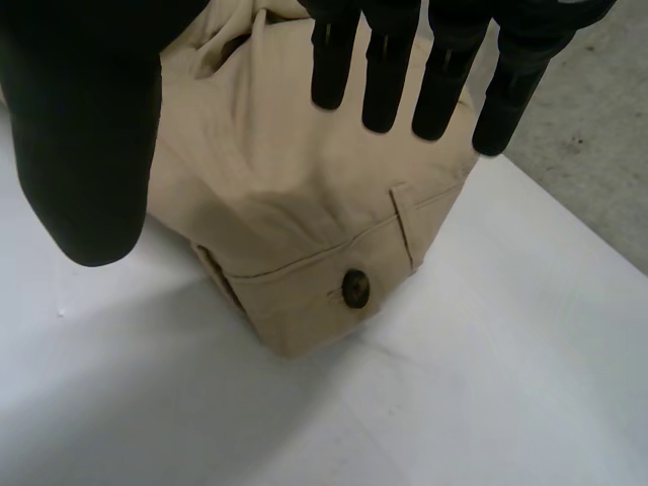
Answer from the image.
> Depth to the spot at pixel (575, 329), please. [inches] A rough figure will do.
13 inches.
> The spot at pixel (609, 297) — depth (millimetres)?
397 millimetres.
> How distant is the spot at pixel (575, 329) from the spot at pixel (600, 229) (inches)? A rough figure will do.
13 inches.
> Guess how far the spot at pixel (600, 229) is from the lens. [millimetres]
576 millimetres.
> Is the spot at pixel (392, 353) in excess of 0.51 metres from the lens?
No.
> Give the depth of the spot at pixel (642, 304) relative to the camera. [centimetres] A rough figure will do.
42 centimetres.
